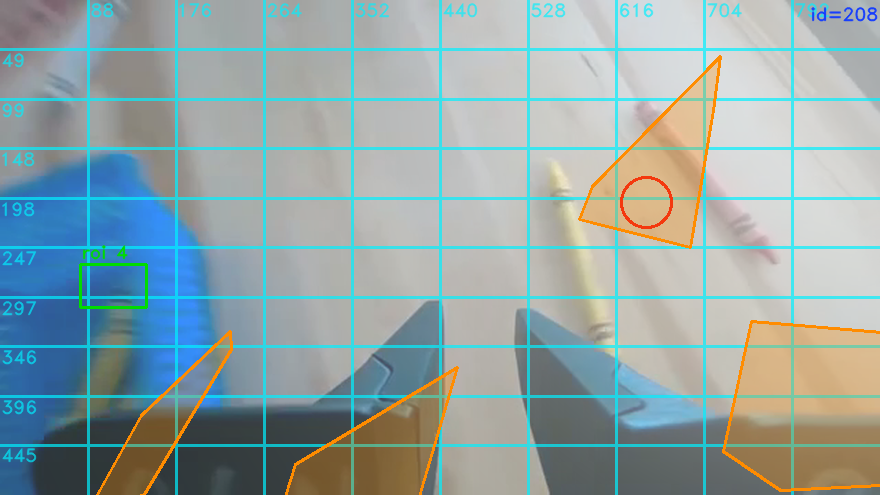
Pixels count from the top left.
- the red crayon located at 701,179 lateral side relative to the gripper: right
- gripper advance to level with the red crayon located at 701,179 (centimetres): 10
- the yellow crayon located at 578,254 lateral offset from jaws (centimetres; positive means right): 5
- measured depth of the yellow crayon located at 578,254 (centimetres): 19
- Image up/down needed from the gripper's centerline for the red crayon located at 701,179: up
